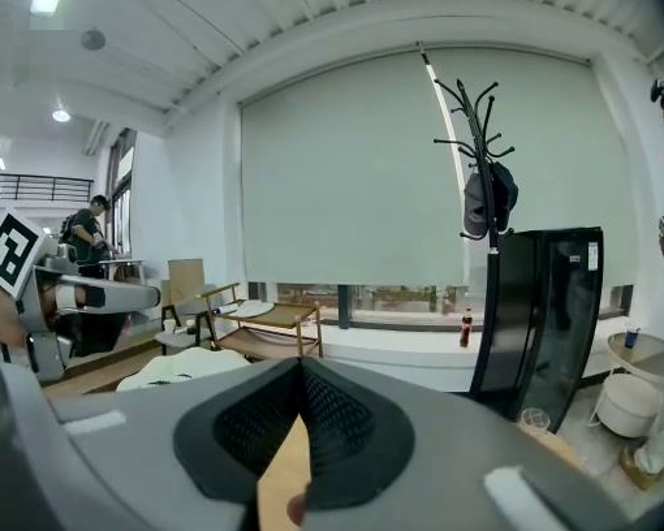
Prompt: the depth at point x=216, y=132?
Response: 133.8 cm

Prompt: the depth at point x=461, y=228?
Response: 110.0 cm

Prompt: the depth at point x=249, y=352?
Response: 98.7 cm

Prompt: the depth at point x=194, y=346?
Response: 102.9 cm

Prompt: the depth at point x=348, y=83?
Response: 116.1 cm

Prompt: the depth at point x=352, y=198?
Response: 127.3 cm

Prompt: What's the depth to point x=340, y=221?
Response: 131.6 cm

